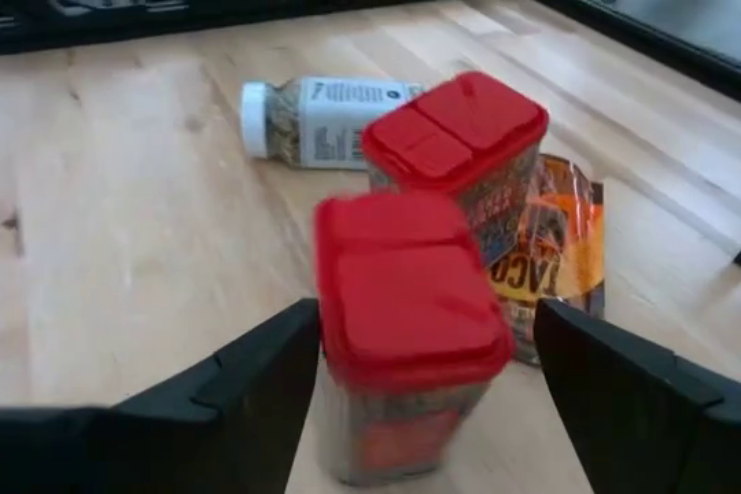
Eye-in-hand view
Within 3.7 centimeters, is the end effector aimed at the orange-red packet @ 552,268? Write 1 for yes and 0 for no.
0
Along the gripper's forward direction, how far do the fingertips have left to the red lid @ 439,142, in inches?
2.8 inches
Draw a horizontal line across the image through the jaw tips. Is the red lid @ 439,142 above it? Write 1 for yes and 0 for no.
1
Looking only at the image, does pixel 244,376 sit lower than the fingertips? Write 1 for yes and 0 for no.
1
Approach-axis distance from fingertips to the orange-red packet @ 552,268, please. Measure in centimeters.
11.0 centimeters
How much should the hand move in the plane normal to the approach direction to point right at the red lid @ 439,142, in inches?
right by 0.3 inches, up by 1.3 inches
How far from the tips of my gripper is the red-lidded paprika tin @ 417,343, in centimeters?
0.9 centimeters
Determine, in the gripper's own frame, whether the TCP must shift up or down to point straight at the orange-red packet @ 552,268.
down
